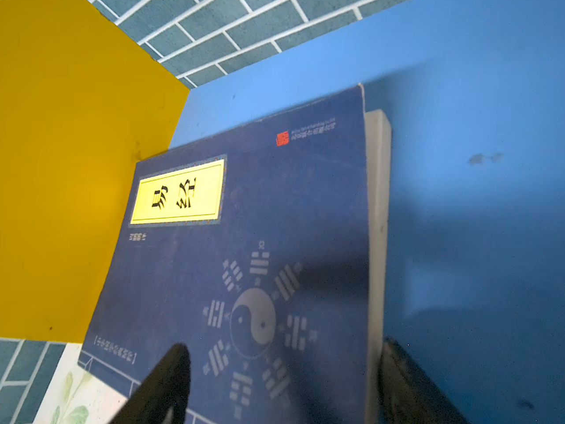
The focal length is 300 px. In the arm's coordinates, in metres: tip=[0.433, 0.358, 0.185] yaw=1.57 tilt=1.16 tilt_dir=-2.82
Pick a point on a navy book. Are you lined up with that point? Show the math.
Navy book: pixel (237, 252)
Spot straight below the gripper: (288, 359)
Gap right in the image ~ -0.027 m
Gap up in the image ~ 0.042 m
Image right, in the arm's axes = (cos(yaw), sin(yaw)) = (cos(1.57), sin(1.57)) = (0.001, 1.000)
Image up, in the arm's axes = (-sin(yaw), cos(yaw)) = (-1.000, 0.001)
Move = gap right * image right + gap up * image up = -0.027 * (0.001, 1.000) + 0.042 * (-1.000, 0.001) = (-0.042, -0.027) m
Target = tip + move = (0.433, 0.358) + (-0.042, -0.027) = (0.391, 0.331) m
Distance to move = sqrt((-0.042)**2 + (-0.027)**2) = 0.050 m
Lined up (within 0.02 m)? 0.050 >= 0.02, so no
